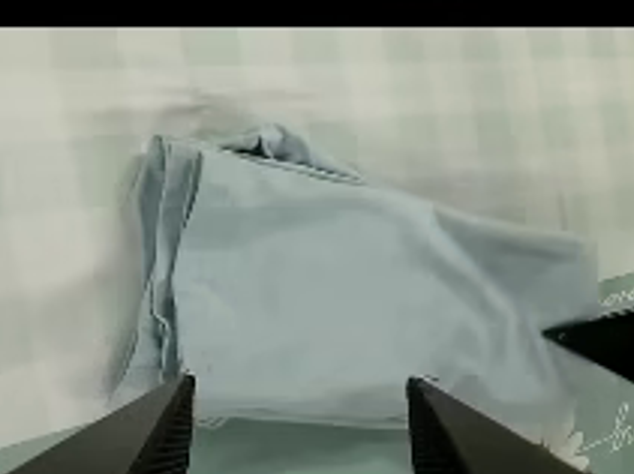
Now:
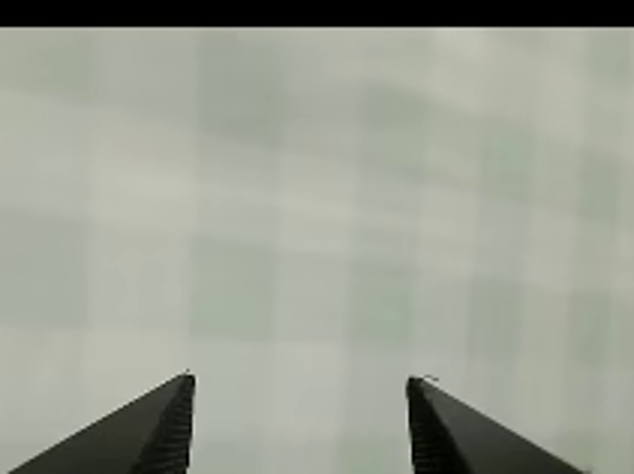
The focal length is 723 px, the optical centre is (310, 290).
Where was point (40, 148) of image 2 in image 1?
out of view
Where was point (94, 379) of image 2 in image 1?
out of view
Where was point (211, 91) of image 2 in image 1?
out of view
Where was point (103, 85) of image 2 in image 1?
out of view
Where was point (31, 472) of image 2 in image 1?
on the gripper
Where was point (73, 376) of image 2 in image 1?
out of view
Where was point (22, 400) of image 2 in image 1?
out of view
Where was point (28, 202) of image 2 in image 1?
out of view
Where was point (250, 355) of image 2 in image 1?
out of view
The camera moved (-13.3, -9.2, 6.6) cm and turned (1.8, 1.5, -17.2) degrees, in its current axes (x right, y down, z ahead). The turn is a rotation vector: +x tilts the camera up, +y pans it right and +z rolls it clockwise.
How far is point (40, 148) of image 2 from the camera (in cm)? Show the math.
In image 1: out of view, so can't triangulate
Depth by eye ≈ 25.2 cm
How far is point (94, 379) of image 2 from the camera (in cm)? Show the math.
In image 1: out of view, so can't triangulate
Depth by eye ≈ 26.7 cm
